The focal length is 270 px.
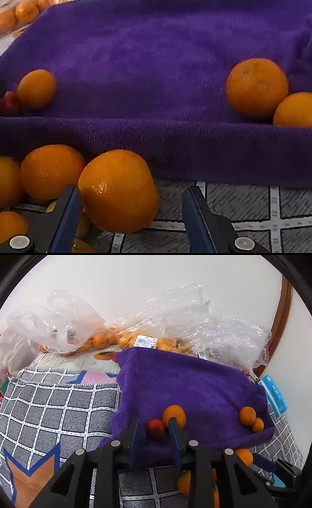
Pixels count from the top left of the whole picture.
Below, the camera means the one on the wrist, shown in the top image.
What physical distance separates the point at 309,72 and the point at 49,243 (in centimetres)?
21.3

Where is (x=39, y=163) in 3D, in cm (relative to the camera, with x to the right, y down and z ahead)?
(-6.3, 2.1, 13.6)

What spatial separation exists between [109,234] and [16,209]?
0.223ft

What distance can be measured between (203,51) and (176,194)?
138mm

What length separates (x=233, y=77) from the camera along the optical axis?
0.17 m

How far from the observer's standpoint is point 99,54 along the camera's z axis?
258 mm

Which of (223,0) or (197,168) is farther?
(223,0)

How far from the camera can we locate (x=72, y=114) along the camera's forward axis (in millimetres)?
205

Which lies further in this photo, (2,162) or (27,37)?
(27,37)

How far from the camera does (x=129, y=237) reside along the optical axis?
5.34 inches

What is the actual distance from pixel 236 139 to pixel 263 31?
0.534ft

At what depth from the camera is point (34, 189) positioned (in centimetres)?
13.5

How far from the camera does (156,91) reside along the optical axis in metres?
0.21

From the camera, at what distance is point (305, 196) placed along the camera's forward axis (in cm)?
13.0

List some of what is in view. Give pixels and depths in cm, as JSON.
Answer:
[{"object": "purple towel", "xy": [169, 55], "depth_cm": 23.7}, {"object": "big orange", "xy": [119, 189], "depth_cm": 11.0}]

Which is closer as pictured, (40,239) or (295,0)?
(40,239)

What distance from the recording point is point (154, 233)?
136 millimetres

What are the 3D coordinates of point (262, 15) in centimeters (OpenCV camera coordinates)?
(11.6, -11.7, 25.3)
